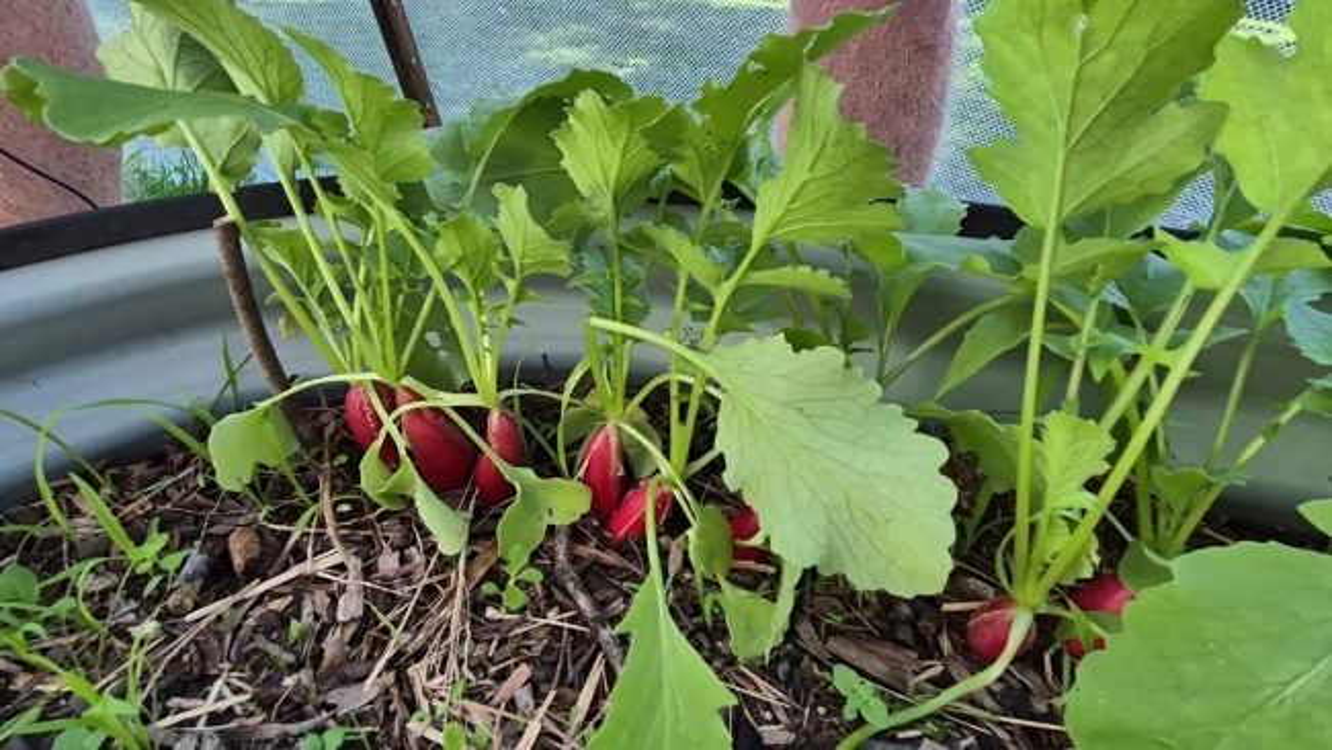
Q: What's the camera's distance to the twig on soil located at <257, 326>?
A: 49.9 cm
Q: What's the camera's distance to the red radish located at <437, 445>?
A: 50.5 cm
Q: What's the camera's distance to the green stem located at <1158, 404>?
A: 42.2 cm
Q: What's the camera's distance to the green radish leaf located at <833, 468>?
A: 40.2 cm
Q: What's the camera's distance to point <214, 597>?
A: 49.5 cm
Q: What's the camera's distance to point <87, 412>?
A: 55.0 cm
